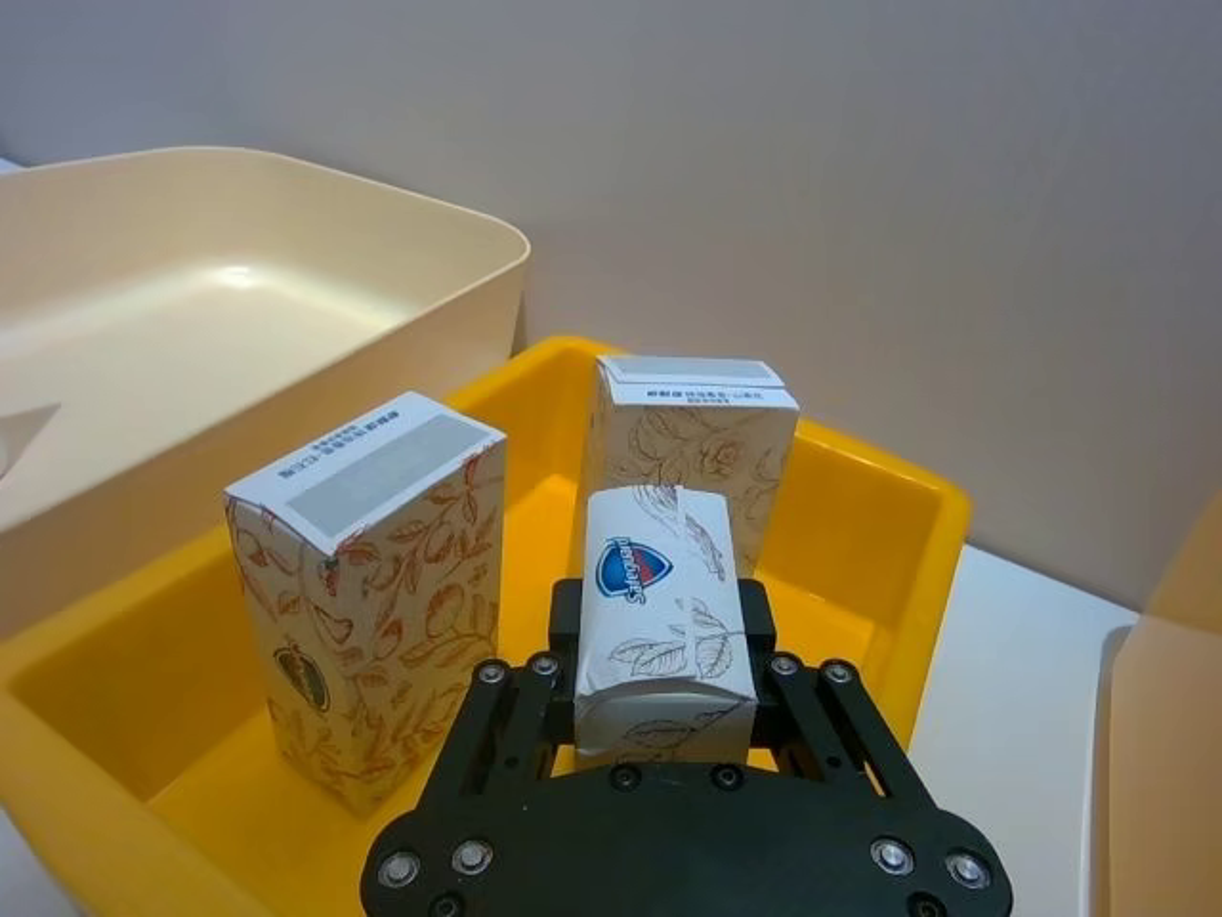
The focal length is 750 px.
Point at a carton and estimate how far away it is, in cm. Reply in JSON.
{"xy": [367, 533], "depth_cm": 16.2}
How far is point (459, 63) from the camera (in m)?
0.389
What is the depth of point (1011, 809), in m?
0.248
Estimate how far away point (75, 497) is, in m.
0.191
